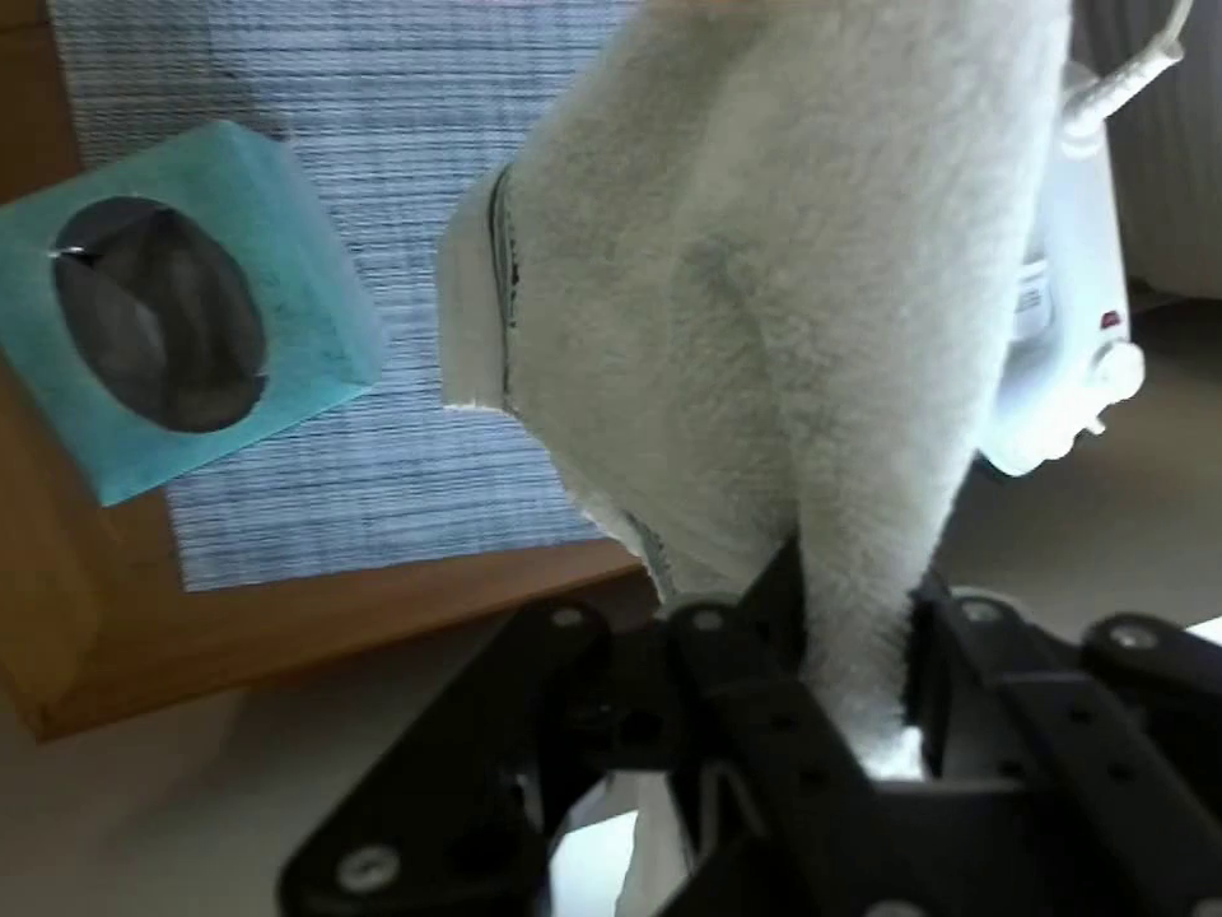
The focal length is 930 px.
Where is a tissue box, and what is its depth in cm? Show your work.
Location: (161, 284)
Edge pixels: (103, 168), (230, 452)
Apparent size = √((230 − 103)² + (452 − 168)²) = 311 px
True size ≈ 11.1 cm
Depth = focal length × true size ÷ apparent size = 930 × 11.1 ÷ 311 = 33.2 cm
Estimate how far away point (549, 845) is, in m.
0.092
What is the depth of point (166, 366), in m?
0.358
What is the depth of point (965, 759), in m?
0.116
